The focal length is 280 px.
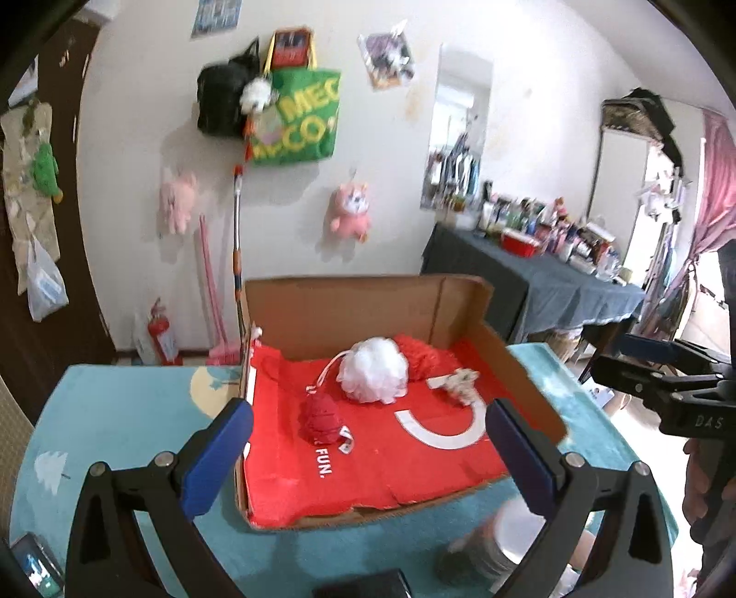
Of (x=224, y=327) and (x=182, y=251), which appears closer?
(x=182, y=251)

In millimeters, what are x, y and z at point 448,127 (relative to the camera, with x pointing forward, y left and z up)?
(1053, -372, 891)

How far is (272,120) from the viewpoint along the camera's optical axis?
74.8cm

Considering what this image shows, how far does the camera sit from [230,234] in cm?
109.4

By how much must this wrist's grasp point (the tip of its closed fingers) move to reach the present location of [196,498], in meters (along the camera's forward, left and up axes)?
(-0.073, 0.050, -0.017)

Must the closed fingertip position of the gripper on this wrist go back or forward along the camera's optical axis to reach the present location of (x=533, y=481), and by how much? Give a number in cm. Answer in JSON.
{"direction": "back", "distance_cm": 6.6}

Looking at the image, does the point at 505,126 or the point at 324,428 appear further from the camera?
the point at 505,126

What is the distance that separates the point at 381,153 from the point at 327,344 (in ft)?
3.297

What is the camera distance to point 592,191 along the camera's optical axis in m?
1.376

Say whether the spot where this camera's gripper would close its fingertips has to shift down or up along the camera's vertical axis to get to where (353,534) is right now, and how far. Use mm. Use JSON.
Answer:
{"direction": "down", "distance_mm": 177}

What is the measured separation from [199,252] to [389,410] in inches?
45.94

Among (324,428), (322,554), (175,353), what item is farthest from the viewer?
(175,353)

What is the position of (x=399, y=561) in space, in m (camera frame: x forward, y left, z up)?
(0.195, -0.030, -0.232)

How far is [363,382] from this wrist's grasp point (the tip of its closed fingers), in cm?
21.5

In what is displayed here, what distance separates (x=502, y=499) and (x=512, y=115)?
1617 mm

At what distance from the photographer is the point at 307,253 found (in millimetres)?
1252

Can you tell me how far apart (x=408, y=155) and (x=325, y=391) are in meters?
1.129

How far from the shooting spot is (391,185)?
1165mm

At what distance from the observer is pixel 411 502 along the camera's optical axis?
242 mm

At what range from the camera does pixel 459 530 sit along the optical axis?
22.4 centimetres

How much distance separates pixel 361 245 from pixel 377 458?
1.119m

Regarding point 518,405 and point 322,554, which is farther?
point 518,405

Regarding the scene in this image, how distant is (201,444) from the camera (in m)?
0.071

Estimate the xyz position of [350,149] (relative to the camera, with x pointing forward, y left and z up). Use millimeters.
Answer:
(1038, 76, 717)

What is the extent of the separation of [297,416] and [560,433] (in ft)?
1.090

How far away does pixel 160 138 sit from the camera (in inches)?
30.20

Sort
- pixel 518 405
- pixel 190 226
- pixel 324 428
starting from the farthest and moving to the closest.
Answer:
pixel 190 226
pixel 518 405
pixel 324 428
